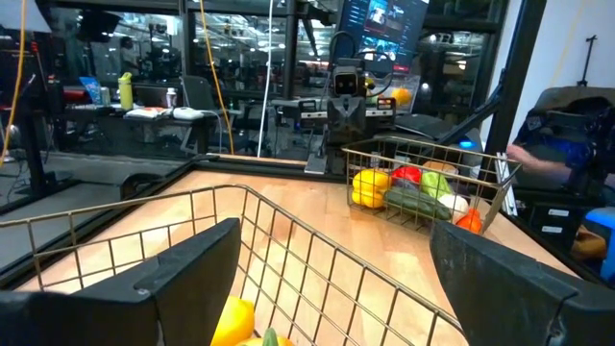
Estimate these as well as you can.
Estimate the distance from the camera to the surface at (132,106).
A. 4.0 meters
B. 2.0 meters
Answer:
B.
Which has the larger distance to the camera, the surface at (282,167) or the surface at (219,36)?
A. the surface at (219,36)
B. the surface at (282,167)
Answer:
A.
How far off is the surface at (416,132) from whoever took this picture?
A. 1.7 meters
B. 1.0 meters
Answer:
B.
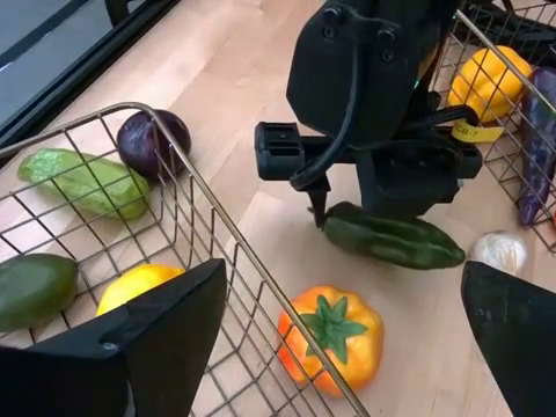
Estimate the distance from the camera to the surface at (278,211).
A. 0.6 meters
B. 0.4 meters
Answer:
B.
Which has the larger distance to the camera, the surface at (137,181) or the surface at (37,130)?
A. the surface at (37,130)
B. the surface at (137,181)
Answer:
A.
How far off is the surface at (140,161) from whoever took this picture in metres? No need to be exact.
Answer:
0.4 meters.
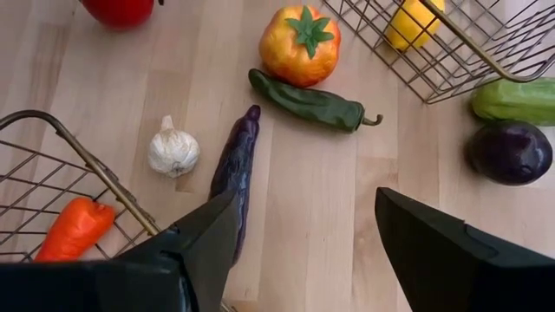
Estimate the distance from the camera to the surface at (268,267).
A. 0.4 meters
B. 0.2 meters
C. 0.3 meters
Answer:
C.
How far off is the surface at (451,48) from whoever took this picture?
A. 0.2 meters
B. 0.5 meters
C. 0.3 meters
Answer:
C.
